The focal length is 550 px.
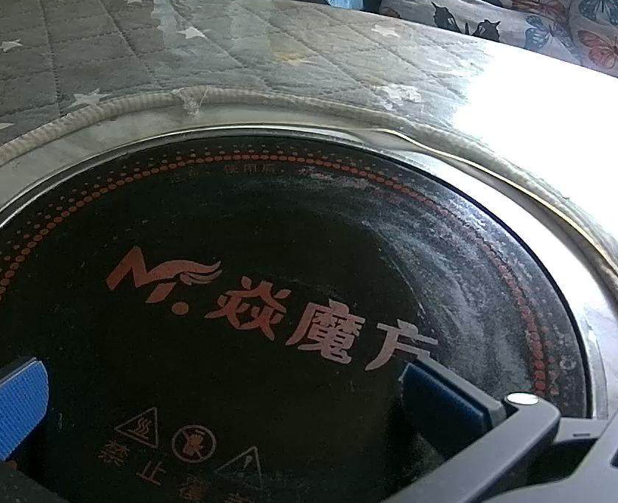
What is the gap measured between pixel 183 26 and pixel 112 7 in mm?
91

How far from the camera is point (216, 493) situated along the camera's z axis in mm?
130

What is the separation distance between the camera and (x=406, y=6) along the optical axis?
139.7 cm

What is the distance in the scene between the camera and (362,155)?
25.7 centimetres

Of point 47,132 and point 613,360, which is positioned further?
point 47,132

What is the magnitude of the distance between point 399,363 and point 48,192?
16.0 centimetres

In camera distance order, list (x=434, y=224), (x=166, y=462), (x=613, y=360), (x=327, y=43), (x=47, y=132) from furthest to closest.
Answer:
(x=327, y=43), (x=47, y=132), (x=434, y=224), (x=613, y=360), (x=166, y=462)

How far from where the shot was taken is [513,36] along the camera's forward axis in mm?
1355

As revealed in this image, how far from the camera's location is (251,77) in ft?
1.023

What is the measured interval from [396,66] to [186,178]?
0.182m

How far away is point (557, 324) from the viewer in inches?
7.29

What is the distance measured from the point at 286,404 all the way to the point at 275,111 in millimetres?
173

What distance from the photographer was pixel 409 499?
0.068 metres

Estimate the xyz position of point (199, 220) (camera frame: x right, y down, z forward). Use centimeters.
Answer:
(-4.2, -1.2, 21.1)

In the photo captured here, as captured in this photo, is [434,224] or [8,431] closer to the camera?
[8,431]

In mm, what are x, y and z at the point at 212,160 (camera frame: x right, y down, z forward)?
(-43, -41, 244)

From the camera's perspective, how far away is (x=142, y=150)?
246 millimetres

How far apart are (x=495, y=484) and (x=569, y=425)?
28 mm

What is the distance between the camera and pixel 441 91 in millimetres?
319

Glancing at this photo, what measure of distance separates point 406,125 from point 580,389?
16.1 centimetres

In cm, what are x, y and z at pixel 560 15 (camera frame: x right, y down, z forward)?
(76.4, -67.0, 138.4)

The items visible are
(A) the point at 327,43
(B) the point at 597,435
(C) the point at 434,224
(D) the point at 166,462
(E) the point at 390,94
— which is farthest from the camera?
(A) the point at 327,43

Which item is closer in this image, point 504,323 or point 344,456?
point 344,456
